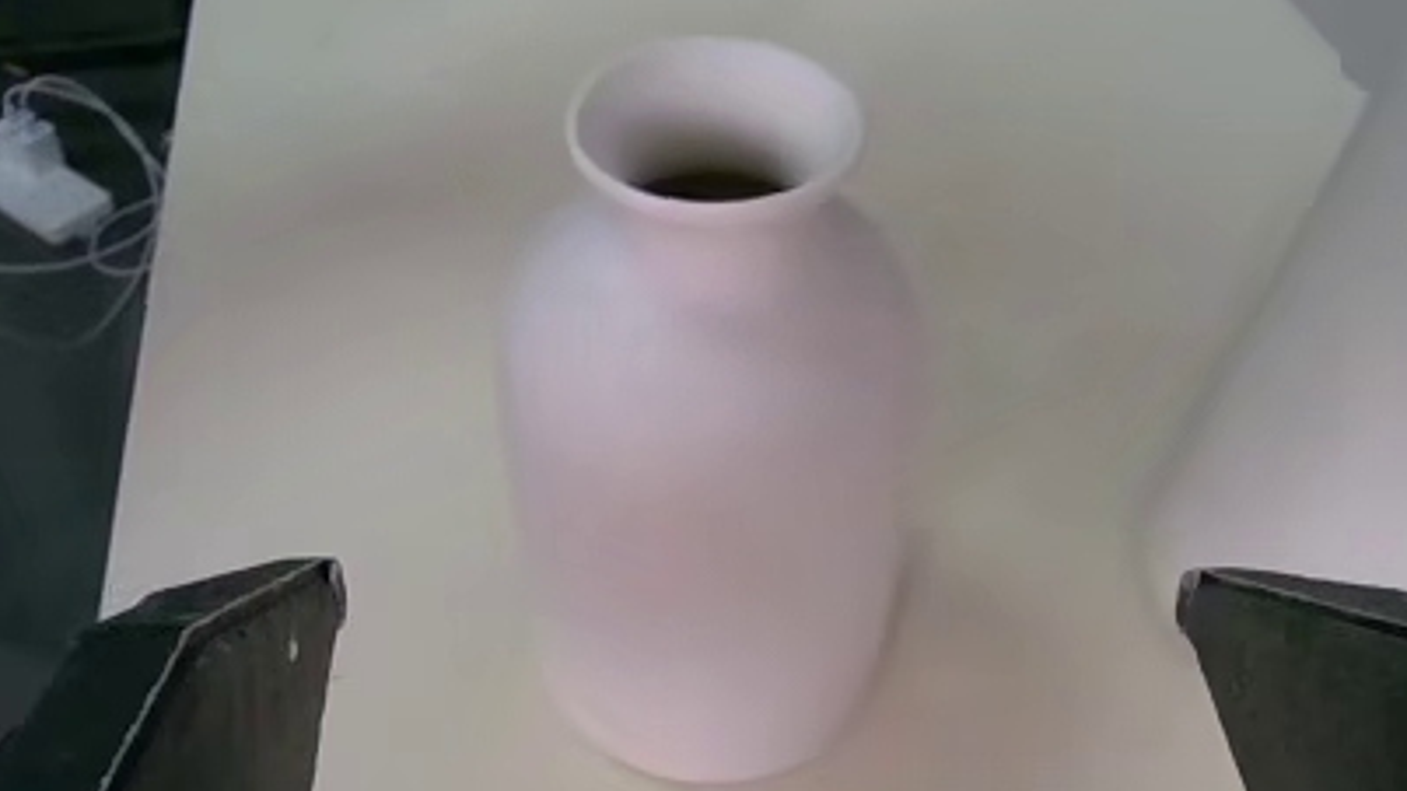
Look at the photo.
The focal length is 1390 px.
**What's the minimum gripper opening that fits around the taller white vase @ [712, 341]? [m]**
0.072 m

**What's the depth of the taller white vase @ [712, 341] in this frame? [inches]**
8.5 in

